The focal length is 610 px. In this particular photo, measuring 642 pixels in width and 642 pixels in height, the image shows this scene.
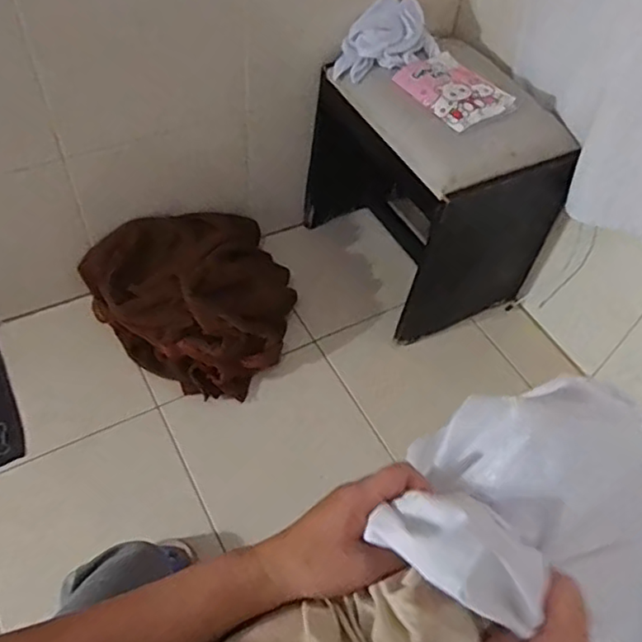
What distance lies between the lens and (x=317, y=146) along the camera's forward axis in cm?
144.5

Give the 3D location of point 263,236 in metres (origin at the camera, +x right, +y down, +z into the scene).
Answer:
(-0.150, -0.222, 1.596)

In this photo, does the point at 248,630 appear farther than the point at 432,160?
No

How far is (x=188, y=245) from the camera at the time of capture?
1376 millimetres

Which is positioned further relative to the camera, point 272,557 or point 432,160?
point 432,160

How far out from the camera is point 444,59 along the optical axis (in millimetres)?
1261

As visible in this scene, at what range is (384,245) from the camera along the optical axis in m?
1.599

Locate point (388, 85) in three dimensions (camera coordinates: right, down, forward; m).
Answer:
(0.137, -0.482, 1.245)

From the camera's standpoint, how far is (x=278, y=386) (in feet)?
4.504

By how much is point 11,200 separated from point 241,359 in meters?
0.580

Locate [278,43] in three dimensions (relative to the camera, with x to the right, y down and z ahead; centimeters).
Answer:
(-9.2, -60.4, 132.4)

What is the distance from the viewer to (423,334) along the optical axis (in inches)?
57.76

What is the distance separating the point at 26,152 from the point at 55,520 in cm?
71.2

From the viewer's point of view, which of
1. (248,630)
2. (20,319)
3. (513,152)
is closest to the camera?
(248,630)

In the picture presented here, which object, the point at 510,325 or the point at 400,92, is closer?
the point at 400,92

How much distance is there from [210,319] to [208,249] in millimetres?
186

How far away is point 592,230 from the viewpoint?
1.264m

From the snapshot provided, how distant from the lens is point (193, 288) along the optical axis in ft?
4.288

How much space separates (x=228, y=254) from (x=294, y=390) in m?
0.346

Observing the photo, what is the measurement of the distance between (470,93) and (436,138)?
0.136 meters

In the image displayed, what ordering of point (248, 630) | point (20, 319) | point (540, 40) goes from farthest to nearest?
point (20, 319), point (540, 40), point (248, 630)

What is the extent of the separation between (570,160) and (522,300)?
412 mm

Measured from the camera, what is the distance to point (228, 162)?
58.38 inches
